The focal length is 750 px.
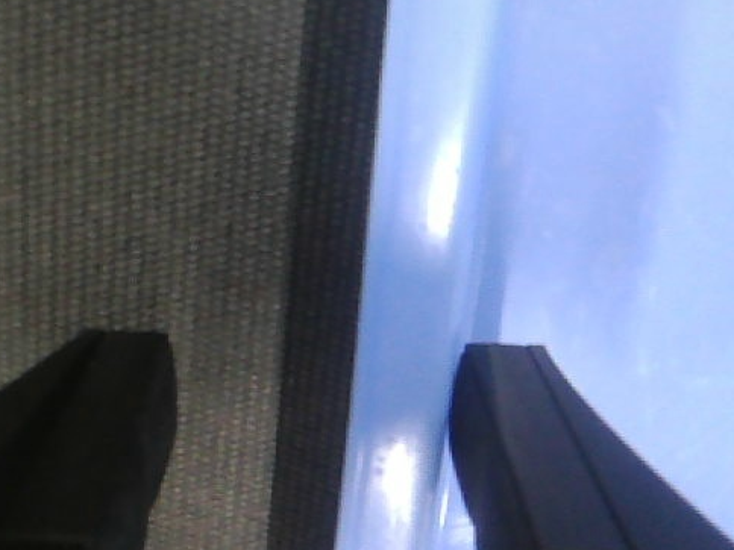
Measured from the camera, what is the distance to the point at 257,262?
13.8cm

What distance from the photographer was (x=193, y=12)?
4.91 inches

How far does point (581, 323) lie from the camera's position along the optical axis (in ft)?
0.478

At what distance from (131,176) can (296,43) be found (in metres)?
0.038

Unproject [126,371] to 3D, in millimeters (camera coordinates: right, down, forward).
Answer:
(-34, 14, 103)

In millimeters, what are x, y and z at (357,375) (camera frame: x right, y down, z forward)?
(-2, 17, 128)

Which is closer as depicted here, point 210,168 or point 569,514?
point 569,514

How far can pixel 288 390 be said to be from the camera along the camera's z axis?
14.7 cm

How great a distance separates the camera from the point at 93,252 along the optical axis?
0.441 ft

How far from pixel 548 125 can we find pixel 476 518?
6.8cm

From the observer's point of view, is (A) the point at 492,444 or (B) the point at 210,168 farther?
(B) the point at 210,168

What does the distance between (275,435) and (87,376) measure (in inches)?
2.18

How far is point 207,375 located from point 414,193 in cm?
5.6

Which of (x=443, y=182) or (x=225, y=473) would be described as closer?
(x=443, y=182)

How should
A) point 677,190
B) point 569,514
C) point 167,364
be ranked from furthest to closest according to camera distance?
point 677,190 > point 167,364 > point 569,514

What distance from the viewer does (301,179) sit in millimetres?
135

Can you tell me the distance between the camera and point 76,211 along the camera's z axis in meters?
0.132

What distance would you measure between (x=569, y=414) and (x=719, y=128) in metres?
0.068

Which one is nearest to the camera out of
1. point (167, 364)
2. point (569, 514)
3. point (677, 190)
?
point (569, 514)

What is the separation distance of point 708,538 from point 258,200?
0.087 metres

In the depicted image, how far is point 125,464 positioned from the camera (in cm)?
8.6

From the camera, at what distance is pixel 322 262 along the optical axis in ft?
0.459

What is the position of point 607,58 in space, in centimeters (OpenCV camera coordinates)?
(4.1, -3.8, 13.1)
